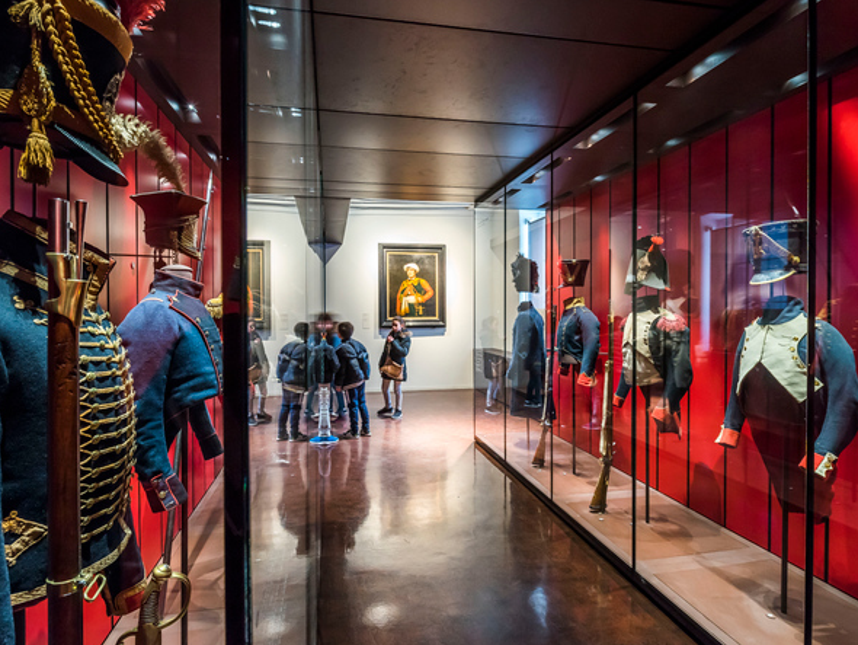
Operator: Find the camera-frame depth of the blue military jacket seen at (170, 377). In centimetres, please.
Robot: approximately 144.0 centimetres
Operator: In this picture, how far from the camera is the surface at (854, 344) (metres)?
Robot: approximately 2.158 metres
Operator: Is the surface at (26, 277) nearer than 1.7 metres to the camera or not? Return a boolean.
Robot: true
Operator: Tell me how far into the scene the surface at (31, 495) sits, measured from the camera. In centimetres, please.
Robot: approximately 91.9 centimetres
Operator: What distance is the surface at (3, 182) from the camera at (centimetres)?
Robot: approximately 110.3 centimetres
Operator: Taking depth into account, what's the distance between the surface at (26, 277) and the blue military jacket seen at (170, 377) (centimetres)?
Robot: approximately 54.2 centimetres
